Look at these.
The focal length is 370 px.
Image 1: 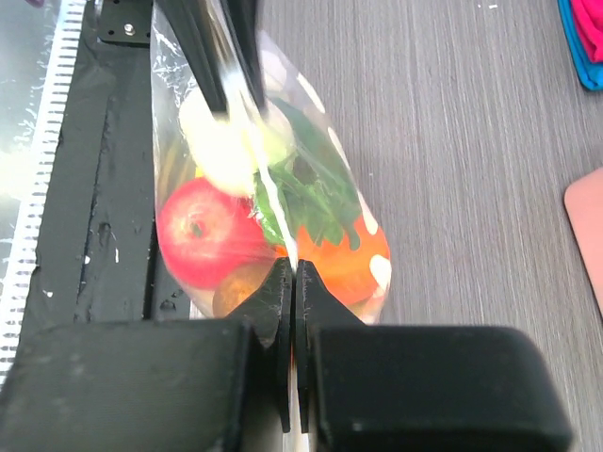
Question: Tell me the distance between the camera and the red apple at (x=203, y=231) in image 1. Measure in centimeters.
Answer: 21.1

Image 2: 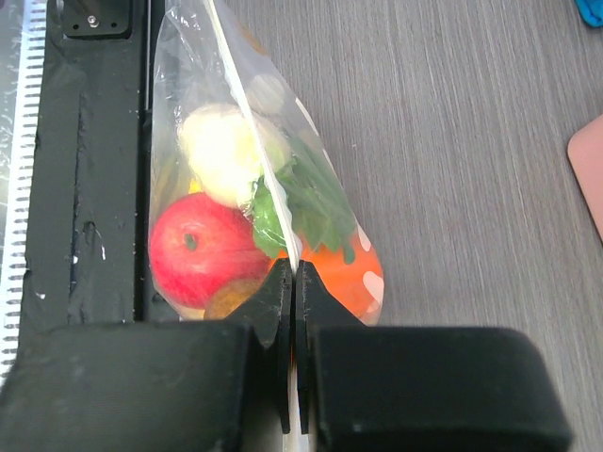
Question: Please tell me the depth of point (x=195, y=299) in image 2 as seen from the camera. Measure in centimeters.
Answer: 21.1

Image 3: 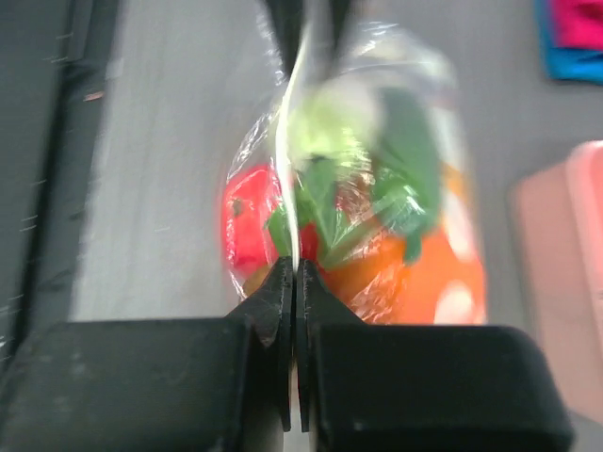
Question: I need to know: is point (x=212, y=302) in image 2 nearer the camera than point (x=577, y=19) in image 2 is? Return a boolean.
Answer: true

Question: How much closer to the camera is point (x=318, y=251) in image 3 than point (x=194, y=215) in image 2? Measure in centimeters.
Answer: 6.3

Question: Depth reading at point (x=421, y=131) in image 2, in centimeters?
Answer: 36.8

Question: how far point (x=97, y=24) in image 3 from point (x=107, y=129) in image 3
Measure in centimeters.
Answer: 10.5

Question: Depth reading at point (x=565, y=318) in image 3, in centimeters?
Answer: 30.7

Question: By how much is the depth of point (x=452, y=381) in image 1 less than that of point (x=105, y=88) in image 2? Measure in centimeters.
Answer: 34.6

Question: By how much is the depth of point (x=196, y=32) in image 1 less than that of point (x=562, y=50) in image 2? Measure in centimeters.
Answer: 26.6

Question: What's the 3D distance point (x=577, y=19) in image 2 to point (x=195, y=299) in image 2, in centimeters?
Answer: 47.3

